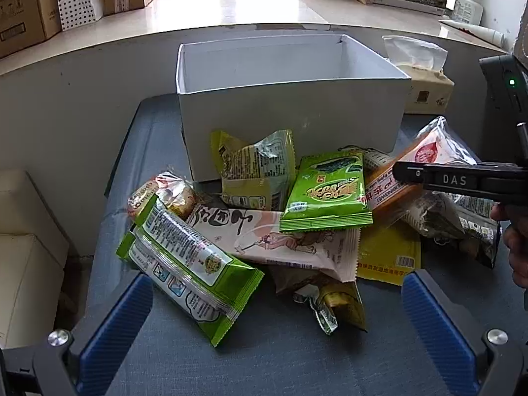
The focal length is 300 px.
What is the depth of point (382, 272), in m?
0.293
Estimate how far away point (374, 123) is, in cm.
38.2
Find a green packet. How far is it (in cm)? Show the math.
Pixel: (327, 196)
Edges: (289, 195), (363, 187)
Size in pixels = √((363 - 289)² + (195 - 187)²) = 74 px
Physical size ≈ 7.0 cm
Distance from the camera = focal length · physical size / size in pixels = 300 · 7.0 / 74 = 28.4 cm
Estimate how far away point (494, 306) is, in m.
0.257
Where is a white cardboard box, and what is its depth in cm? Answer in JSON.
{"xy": [330, 89], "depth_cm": 32.9}
